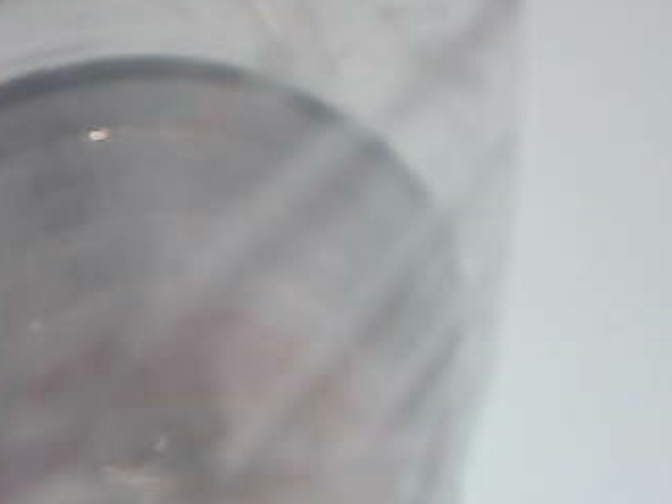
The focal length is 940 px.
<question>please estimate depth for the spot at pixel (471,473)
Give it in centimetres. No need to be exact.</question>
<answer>I'd estimate 24 cm.</answer>
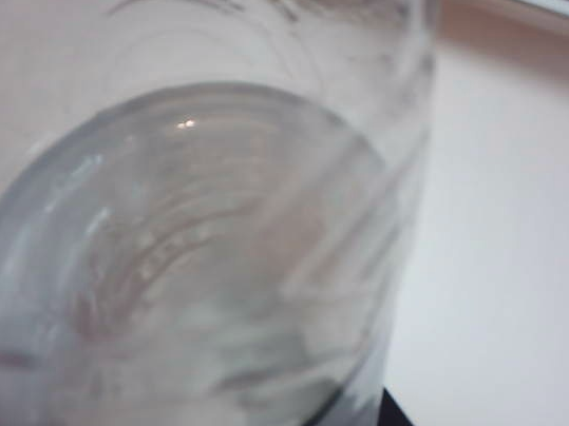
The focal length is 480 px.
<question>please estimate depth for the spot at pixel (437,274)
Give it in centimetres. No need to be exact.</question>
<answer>I'd estimate 31 cm.</answer>
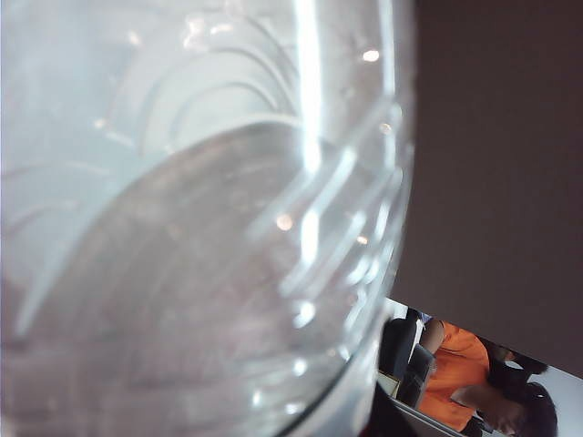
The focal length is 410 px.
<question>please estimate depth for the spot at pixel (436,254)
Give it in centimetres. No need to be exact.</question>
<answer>I'd estimate 52 cm.</answer>
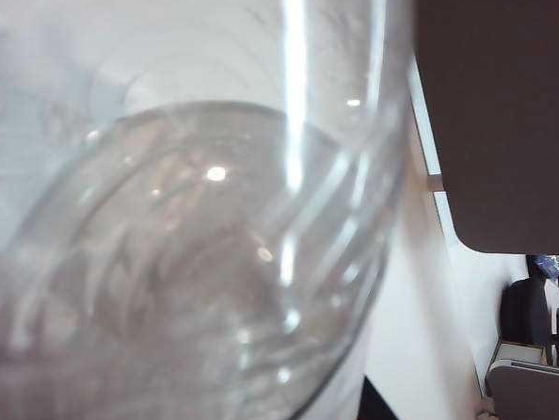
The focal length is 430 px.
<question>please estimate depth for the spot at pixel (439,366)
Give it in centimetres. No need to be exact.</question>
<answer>I'd estimate 57 cm.</answer>
